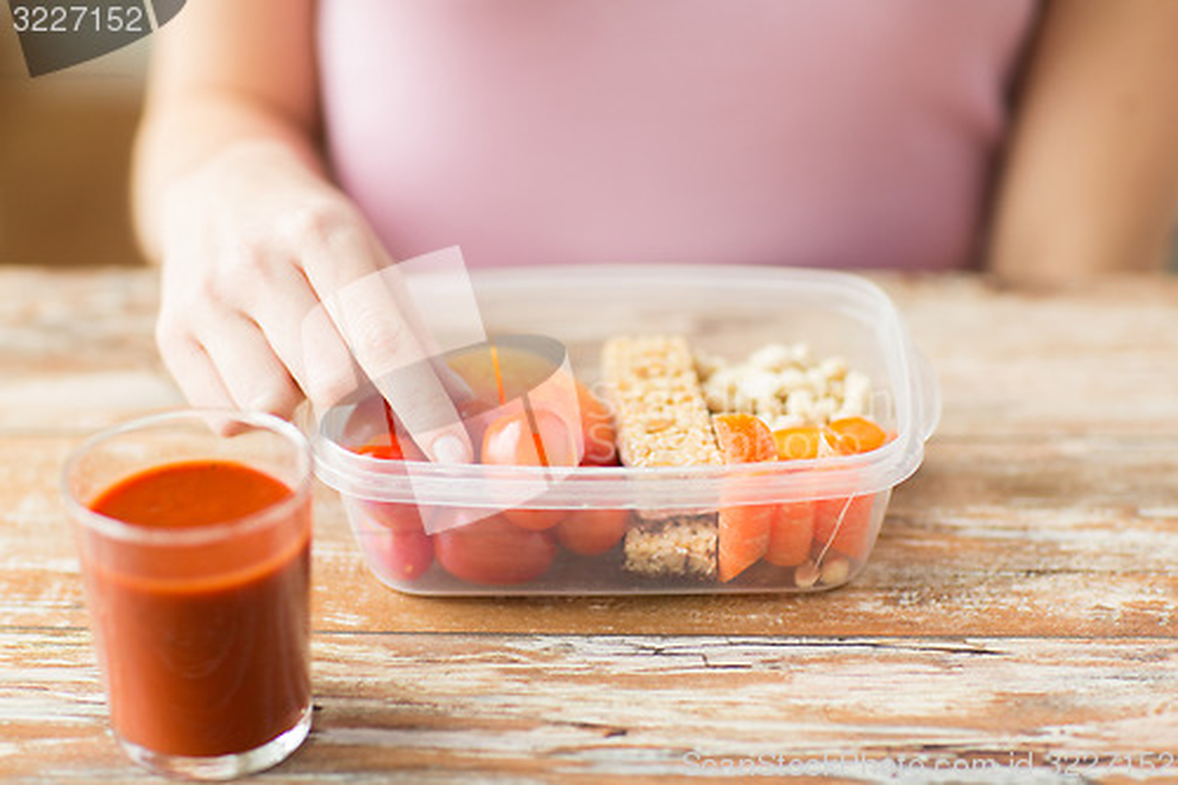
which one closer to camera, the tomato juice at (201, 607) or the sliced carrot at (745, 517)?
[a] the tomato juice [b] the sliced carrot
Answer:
[a] the tomato juice
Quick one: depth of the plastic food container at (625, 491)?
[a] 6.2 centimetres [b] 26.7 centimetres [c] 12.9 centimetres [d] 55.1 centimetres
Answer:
[d] 55.1 centimetres
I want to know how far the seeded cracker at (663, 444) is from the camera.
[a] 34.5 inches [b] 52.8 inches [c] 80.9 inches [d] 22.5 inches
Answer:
[d] 22.5 inches
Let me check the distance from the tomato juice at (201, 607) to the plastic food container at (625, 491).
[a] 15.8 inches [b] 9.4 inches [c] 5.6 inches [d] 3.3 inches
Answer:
[c] 5.6 inches
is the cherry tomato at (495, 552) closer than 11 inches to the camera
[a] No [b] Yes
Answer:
[a] No
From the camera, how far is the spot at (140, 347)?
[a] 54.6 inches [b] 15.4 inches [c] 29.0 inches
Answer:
[c] 29.0 inches
